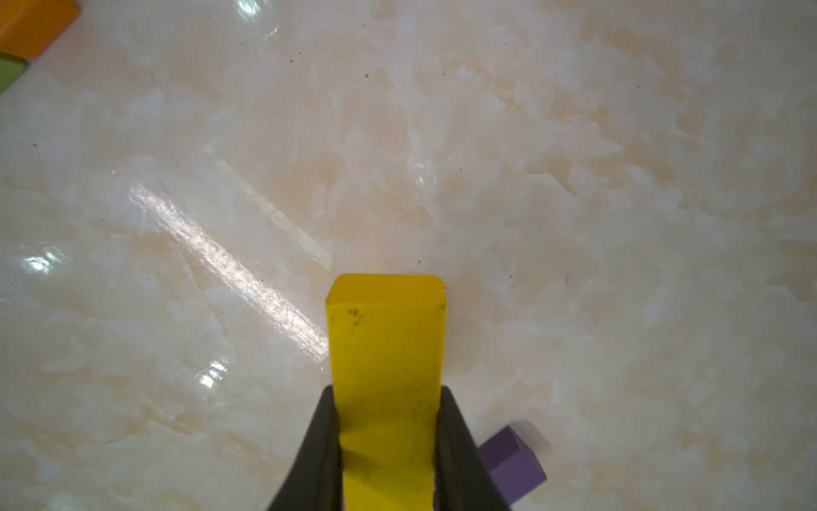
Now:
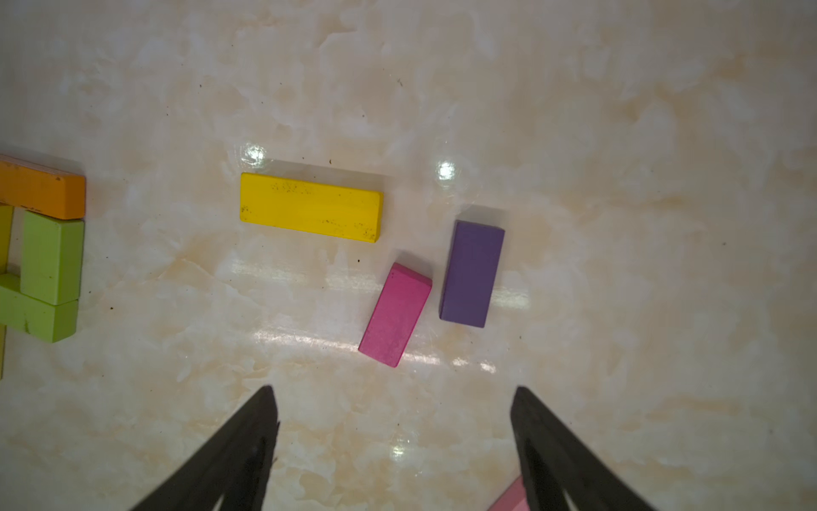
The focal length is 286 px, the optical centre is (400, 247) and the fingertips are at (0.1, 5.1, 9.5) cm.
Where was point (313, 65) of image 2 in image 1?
[508, 185]
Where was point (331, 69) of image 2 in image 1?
[520, 206]
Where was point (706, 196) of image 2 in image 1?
out of view
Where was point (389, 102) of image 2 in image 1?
[543, 286]
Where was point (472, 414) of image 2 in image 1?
out of view
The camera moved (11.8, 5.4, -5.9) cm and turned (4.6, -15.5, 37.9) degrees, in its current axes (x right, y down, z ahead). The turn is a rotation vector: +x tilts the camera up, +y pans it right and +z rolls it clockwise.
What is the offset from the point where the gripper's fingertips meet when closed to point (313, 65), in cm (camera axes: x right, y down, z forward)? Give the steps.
Match in image 1: (508, 185)
Lens distortion: small
Corrected for the turn = (508, 185) rotated by (-4.6, 15.5, -37.9) degrees = (535, 117)
Shift in x = 535 − 313 = 222 px
Pixels from centre = 535 − 400 = 135 px
Depth = (focal length × move right − pixels from centre × move ahead) / shift = (286 × 11.8 − 135 × (-5.9)) / 222 = (3374.8 − (-796.5)) / 222 = 4171.3 / 222 = 18.8 cm
Right of the camera ≈ -5.7 cm
Down from the camera ≈ -11.2 cm
From the fingertips = (right, down, depth) − fingertips = (-5.7, -11.2, 18.8) − (0.1, 5.1, 9.5) = (-5.8, -16.3, 9.3) cm
Between the fingers? no
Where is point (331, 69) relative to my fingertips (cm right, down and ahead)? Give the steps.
Match in image 1: (520, 206)
Lens distortion: small
Corrected for the turn = (520, 206) rotated by (-4.6, 15.5, -37.9) degrees = (562, 124)
Shift in x = 562 − 331 = 231 px
Pixels from centre = 562 − 400 = 162 px
Depth = (focal length × move right − pixels from centre × move ahead) / shift = (286 × 11.8 − 162 × (-5.9)) / 231 = (3374.8 − (-955.8)) / 231 = 4330.6 / 231 = 18.7 cm
Right of the camera ≈ -4.5 cm
Down from the camera ≈ -10.8 cm
From the fingertips = (right, down, depth) − fingertips = (-4.5, -10.8, 18.7) − (0.1, 5.1, 9.5) = (-4.6, -15.9, 9.2) cm
Between the fingers? no
